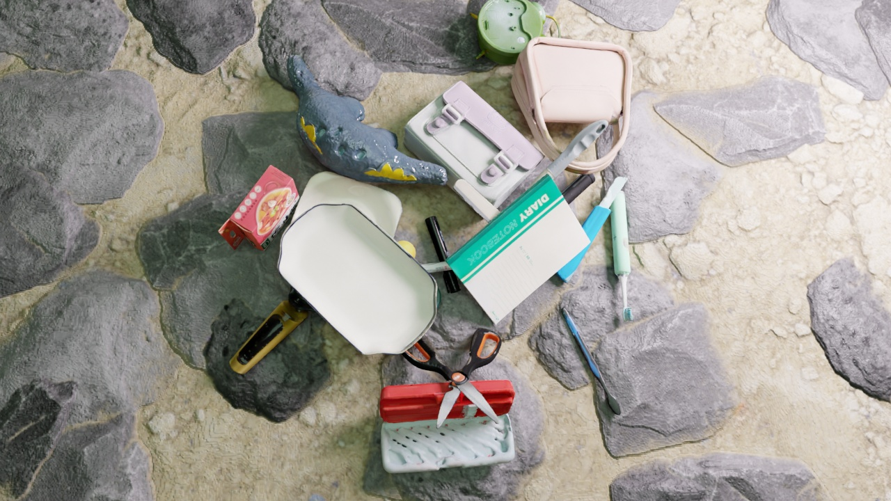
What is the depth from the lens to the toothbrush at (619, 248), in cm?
106.7
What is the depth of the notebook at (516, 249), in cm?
100.5
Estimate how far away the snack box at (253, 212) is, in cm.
98.7
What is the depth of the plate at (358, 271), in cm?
97.6
